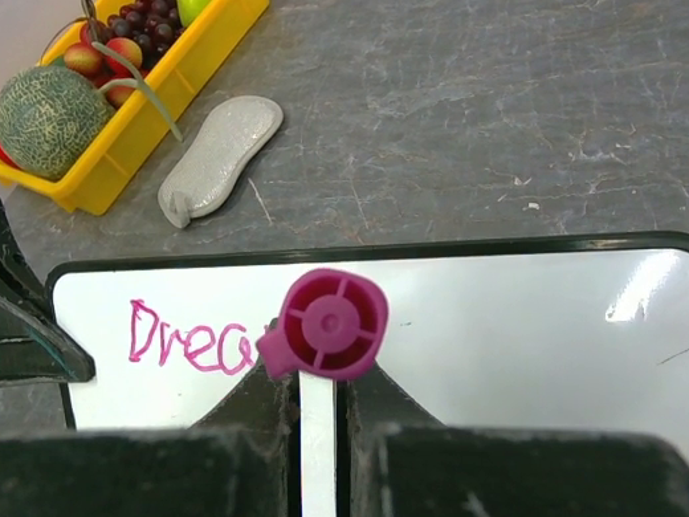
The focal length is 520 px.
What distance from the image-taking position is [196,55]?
57.2 centimetres

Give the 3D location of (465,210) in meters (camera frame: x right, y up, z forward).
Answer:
(0.090, 0.036, 0.388)

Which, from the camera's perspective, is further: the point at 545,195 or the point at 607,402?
the point at 545,195

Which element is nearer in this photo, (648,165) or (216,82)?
(648,165)

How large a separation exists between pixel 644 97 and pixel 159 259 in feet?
1.185

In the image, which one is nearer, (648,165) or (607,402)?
(607,402)

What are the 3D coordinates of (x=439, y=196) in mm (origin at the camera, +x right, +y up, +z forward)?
(73, 47, 402)

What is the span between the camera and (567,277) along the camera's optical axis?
0.178 metres

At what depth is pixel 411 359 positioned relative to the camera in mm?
202

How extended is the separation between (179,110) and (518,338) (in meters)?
0.501

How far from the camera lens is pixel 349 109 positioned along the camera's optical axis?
0.493 metres

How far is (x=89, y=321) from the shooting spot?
256 mm

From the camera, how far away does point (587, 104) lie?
402 mm

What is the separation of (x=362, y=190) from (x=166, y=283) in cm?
22.9

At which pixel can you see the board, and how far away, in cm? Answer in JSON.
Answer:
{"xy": [542, 337], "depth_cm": 18.4}

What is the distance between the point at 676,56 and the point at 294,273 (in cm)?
36.3

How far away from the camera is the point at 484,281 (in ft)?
0.617

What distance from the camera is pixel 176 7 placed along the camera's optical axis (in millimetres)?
640
